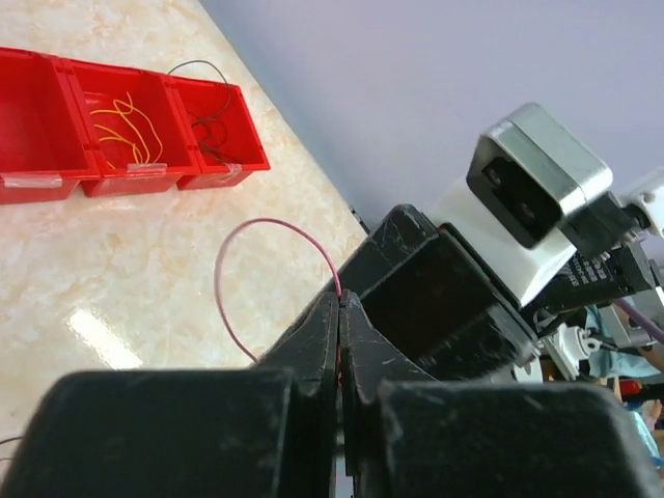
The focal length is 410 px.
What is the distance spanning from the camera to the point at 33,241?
0.423 m

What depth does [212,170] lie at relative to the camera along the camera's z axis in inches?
20.57

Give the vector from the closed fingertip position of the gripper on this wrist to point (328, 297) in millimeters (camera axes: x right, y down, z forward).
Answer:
(-4, -3, -13)

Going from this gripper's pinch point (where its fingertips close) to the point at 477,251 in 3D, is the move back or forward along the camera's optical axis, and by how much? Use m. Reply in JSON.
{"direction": "forward", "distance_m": 0.023}

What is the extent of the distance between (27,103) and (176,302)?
0.283m

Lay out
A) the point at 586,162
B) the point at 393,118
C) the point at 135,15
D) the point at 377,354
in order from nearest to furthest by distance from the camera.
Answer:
1. the point at 377,354
2. the point at 586,162
3. the point at 135,15
4. the point at 393,118

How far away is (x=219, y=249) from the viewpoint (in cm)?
58.8

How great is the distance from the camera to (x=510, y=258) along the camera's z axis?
0.167 m

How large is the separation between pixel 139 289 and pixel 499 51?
63.9cm

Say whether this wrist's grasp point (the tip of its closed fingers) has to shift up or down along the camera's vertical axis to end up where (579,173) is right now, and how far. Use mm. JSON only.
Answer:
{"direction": "up", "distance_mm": 45}

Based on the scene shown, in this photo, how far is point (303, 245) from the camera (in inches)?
28.17

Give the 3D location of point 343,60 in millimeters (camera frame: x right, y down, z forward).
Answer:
(12, -354, 755)

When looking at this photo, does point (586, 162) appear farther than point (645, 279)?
No

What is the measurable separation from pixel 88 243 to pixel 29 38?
26.8 centimetres

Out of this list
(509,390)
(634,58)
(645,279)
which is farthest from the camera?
(634,58)

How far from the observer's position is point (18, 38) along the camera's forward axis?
0.481 meters

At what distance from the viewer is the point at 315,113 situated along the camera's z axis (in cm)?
83.7

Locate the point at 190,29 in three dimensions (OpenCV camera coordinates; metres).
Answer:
(-0.254, -0.381, 0.694)

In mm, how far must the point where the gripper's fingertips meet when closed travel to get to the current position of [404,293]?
34

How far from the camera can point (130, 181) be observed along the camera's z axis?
47.0 centimetres

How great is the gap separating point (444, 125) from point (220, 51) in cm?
43.0

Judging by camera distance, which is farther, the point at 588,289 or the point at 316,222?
the point at 316,222

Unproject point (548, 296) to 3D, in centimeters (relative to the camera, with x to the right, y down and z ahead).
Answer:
(11.4, 2.5, 21.7)

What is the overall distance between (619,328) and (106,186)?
104.9 cm

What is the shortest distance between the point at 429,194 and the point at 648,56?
0.401m

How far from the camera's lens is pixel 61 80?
419 millimetres
